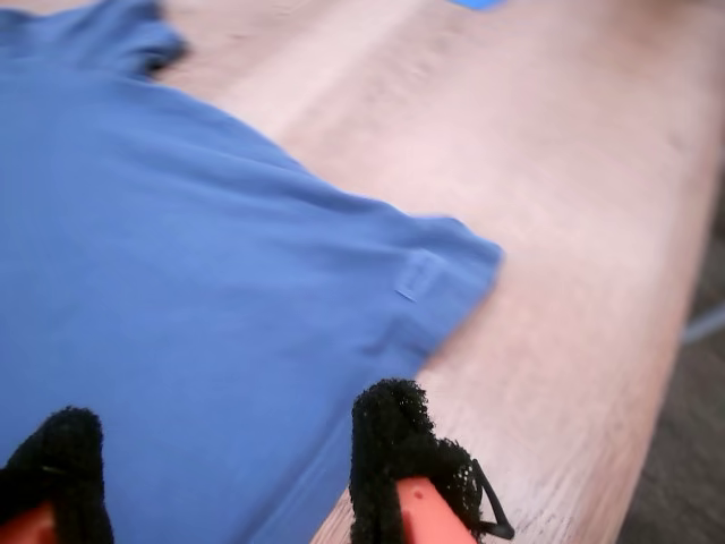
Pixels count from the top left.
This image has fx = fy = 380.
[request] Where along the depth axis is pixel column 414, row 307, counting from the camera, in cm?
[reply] 25.3
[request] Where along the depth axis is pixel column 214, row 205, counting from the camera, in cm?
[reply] 28.5
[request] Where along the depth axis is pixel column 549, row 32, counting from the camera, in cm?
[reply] 35.9
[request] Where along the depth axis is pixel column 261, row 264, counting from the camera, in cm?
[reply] 26.7
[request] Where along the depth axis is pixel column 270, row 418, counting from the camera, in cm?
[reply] 22.9
